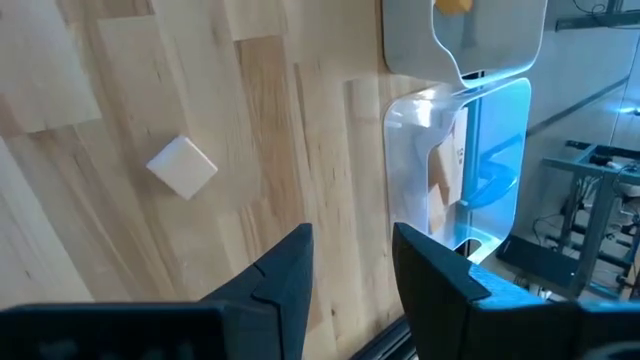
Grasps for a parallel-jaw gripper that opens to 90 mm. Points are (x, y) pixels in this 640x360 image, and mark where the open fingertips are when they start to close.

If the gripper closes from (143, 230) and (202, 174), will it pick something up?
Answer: No

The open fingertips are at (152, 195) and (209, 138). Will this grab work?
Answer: Yes

